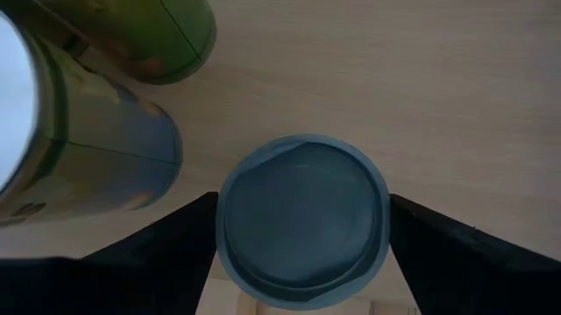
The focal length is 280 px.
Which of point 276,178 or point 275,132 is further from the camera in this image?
point 275,132

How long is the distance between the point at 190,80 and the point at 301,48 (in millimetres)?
68

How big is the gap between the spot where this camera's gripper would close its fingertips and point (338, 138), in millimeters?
66

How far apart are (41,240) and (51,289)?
0.167 meters

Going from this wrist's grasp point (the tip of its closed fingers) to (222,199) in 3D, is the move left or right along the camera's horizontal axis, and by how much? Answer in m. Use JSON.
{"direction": "left", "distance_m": 0.031}

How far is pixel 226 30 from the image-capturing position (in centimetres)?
16.8

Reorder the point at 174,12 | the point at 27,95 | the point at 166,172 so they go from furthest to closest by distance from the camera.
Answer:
the point at 166,172 > the point at 174,12 > the point at 27,95

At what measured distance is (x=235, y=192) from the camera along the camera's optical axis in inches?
4.10

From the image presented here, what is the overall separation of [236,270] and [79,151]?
0.063 m

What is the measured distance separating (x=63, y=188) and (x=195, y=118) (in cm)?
8.8

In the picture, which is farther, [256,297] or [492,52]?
[492,52]

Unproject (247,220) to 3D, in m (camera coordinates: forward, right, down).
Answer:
(0.106, -0.013, 0.022)

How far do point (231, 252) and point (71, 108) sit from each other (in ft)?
0.223

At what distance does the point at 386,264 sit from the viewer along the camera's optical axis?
15.6cm

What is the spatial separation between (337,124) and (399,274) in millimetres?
90

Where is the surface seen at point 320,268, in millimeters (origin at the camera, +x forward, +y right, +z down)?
(109, 15, 42)

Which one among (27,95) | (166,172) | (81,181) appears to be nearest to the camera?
(27,95)

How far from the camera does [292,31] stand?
16.8 centimetres

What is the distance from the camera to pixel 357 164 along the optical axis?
4.11 inches

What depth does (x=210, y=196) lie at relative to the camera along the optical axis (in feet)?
0.332

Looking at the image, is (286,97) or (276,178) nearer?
(276,178)

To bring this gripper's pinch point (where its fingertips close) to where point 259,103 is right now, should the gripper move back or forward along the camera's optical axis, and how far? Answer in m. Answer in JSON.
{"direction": "forward", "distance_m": 0.055}

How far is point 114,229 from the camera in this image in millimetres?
159

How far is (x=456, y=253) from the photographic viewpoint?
0.069 meters

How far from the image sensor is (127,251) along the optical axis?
0.061 metres

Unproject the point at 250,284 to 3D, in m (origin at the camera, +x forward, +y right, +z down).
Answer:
(0.102, -0.012, 0.045)

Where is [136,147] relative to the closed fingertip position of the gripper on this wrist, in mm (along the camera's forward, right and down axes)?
(4, -69, -24)
